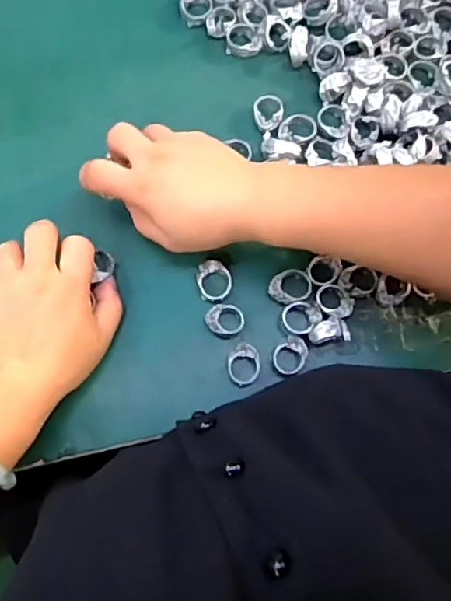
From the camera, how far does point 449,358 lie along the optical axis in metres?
0.428

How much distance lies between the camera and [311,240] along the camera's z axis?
1.183ft

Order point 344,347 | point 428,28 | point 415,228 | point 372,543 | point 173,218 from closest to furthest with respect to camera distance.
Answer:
point 372,543 < point 415,228 < point 173,218 < point 344,347 < point 428,28

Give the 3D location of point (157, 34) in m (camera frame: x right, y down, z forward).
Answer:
(-0.057, -0.221, 0.473)

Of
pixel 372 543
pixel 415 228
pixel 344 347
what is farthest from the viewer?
pixel 344 347

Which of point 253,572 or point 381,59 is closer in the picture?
point 253,572

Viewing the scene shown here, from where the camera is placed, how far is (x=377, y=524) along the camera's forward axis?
0.690ft

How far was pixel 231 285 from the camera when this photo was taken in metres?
0.425

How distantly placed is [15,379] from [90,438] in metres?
0.076

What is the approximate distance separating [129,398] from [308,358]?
13.3 cm

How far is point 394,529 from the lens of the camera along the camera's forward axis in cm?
20.7

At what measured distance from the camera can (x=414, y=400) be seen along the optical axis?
0.273m

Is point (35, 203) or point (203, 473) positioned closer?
point (203, 473)

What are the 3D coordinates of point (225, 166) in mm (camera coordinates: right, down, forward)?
(-1, -87, 371)

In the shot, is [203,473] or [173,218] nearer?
[203,473]

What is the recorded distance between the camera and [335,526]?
217 mm

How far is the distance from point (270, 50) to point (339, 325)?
235mm

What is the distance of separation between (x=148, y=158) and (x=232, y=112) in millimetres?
110

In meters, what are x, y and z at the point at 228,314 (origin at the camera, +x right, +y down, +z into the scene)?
(0.002, 0.010, 0.422)

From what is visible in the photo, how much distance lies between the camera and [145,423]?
1.323 feet

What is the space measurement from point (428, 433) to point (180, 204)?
209 millimetres

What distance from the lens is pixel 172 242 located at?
394 mm

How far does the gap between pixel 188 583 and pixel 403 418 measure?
118mm
